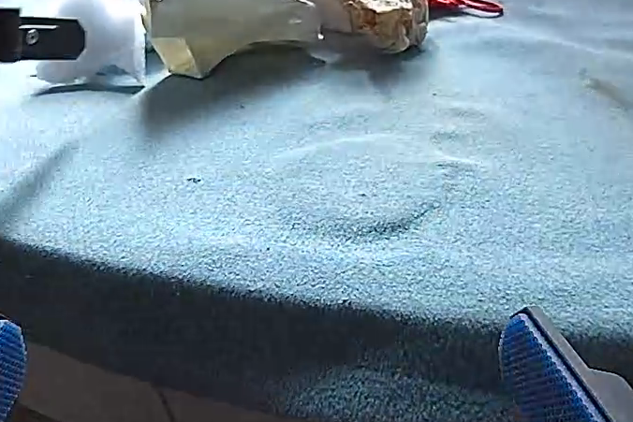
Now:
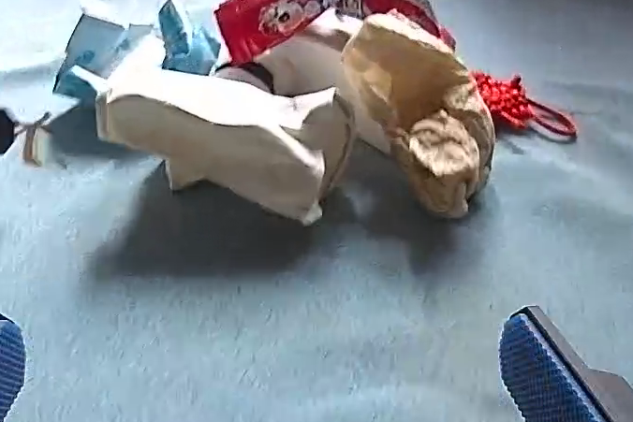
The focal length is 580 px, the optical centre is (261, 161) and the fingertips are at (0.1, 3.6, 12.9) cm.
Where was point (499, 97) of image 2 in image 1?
out of view
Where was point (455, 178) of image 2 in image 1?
[394, 17]
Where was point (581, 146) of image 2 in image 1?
[506, 16]
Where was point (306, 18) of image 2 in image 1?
out of view
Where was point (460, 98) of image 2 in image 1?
out of view
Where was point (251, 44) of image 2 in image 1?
out of view
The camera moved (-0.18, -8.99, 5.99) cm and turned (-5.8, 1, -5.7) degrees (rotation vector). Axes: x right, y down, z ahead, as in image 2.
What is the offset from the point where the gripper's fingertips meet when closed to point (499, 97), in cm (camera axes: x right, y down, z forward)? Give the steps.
Match in image 1: out of view, so can't triangulate
Estimated depth ~ 24.7 cm
Right of the camera ~ 10.8 cm
Down from the camera ~ -2.9 cm
Offset = (right, down, depth) - fingertips = (10.8, -2.9, 24.7) - (0.1, 3.6, 12.9) = (10.7, -6.5, 11.8) cm
If I closed now, would that point be between the fingertips? no
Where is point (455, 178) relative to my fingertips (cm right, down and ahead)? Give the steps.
Match in image 1: (394, 17)
Lens distortion: small
Corrected for the turn = (394, 17) rotated by (5.8, -1, 5.7) degrees = (404, -32)
Disparity in y = -32 - 178 = -210 px
Pixels from centre = -32 - 161 = -193 px
Depth = (focal length * move down - pixels from centre * move ahead) / disparity = (580 * (-8.99) - (-193) * 5.99) / (-210) = (-5214.2 - (-1156.07)) / (-210) = -4058.13 / (-210) = 19.3 cm
Right of the camera ~ 6.7 cm
Down from the camera ~ 0.6 cm
Offset = (right, down, depth) - fingertips = (6.7, 0.6, 19.3) - (0.1, 3.6, 12.9) = (6.6, -3.0, 6.4) cm
If I closed now, would that point be between the fingertips? no
